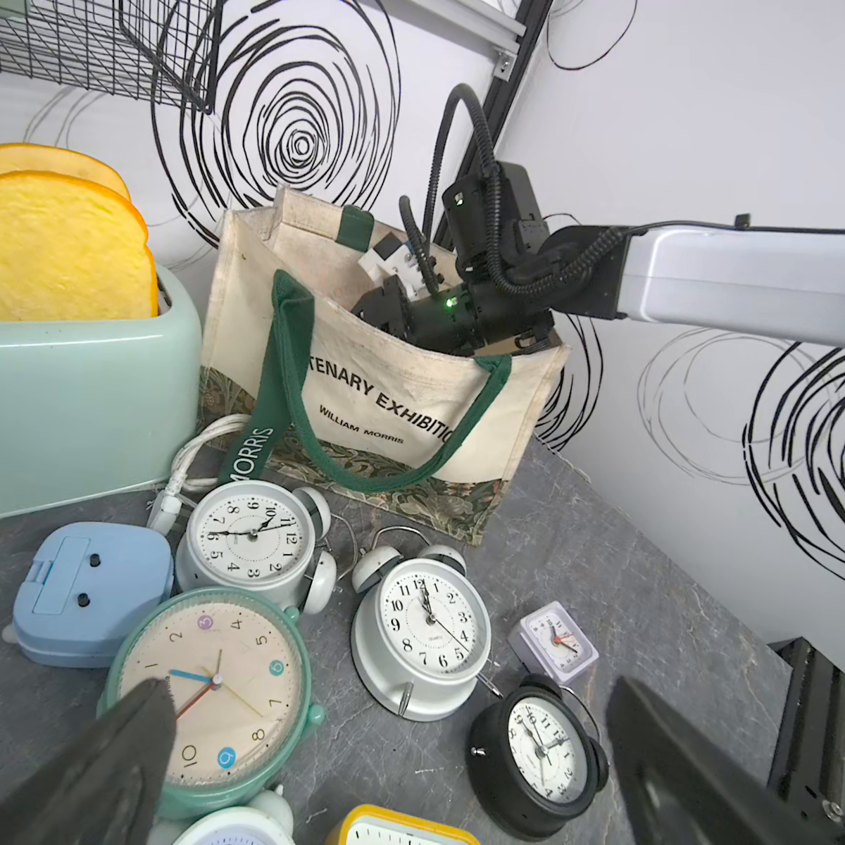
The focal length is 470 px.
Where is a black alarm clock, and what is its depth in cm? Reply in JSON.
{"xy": [535, 761], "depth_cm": 34.9}
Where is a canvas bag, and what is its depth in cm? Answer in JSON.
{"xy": [394, 424], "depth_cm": 40.3}
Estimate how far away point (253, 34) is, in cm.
47.0
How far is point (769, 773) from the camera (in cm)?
45.2
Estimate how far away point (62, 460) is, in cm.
36.4
